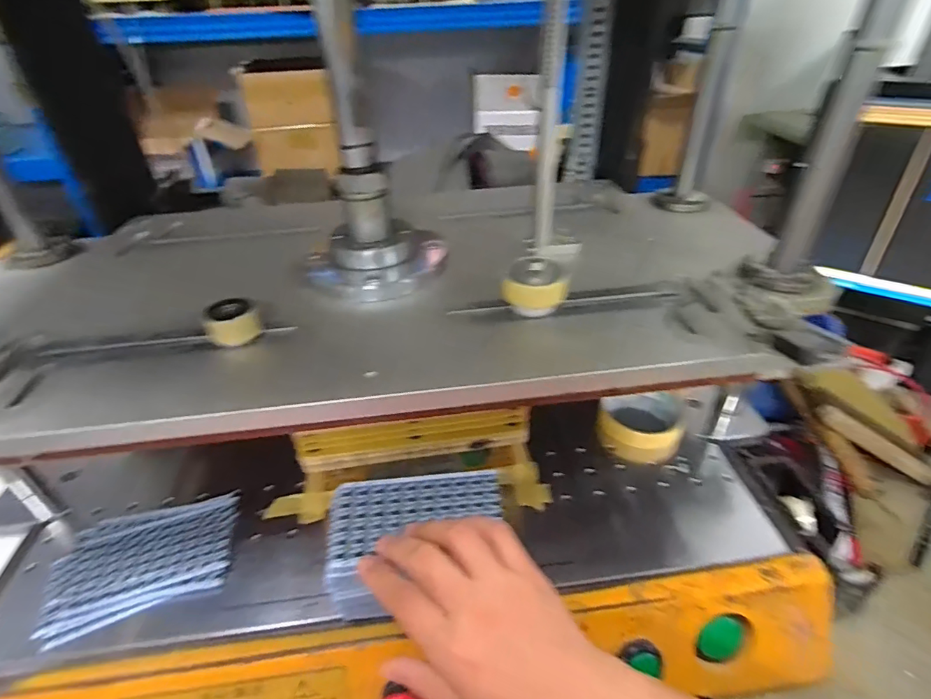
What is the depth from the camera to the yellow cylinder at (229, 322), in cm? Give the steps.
Edge pixels: (202, 324), (263, 324)
Physical size across the line of sight ≈ 4.6 cm
Apparent size = 263 - 202 = 61 px
Focal length ≈ 490 px
Depth = focal length * physical size / apparent size = 490 * 4.6 / 61 = 37.0 cm
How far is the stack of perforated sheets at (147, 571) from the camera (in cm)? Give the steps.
Edge pixels: (31, 639), (238, 494)
Physical size across the line of sight ≈ 20.5 cm
Apparent size = sqrt((238 - 31)^2 + (639 - 494)^2) = 253 px
Depth = focal length * physical size / apparent size = 490 * 20.5 / 253 = 39.7 cm
